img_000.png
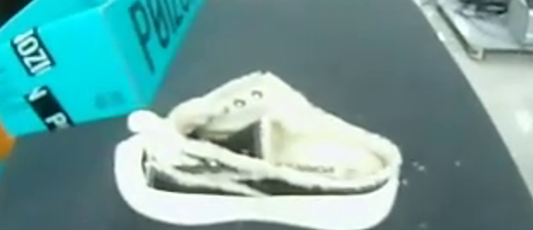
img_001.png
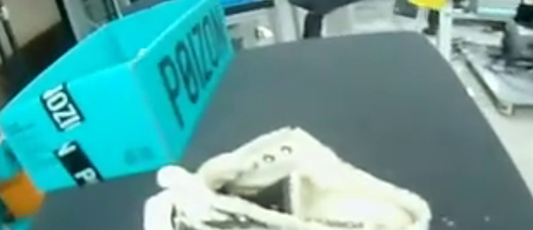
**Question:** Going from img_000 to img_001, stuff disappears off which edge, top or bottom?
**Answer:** bottom

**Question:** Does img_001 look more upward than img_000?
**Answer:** yes

